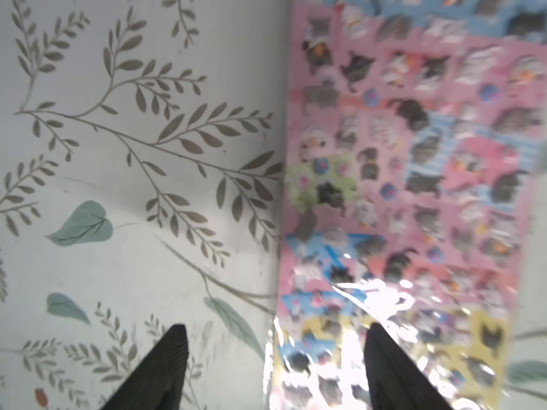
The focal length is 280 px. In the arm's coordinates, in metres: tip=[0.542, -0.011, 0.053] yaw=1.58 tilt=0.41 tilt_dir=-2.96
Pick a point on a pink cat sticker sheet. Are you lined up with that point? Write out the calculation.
Pink cat sticker sheet: pixel (427, 10)
Where the gripper would land: (279, 299)
Offset right in the image ≈ 0.056 m
Offset up in the image ≈ 0.108 m
Image right, in the arm's axes = (cos(yaw), sin(yaw)) = (cos(1.58), sin(1.58)) = (-0.009, 1.000)
Image up, in the arm's axes = (-sin(yaw), cos(yaw)) = (-1.000, -0.009)
Move = offset right × image right + offset up × image up = 0.056 × (-0.009, 1.000) + 0.108 × (-1.000, -0.009) = (-0.109, 0.055) m
New position = tip + move = (0.542, -0.011) + (-0.109, 0.055) = (0.433, 0.044) m
Distance to move = √((-0.109)² + 0.055²) = 0.122 m
Lined up (within 0.02 m)? 0.122 ≥ 0.02, so no
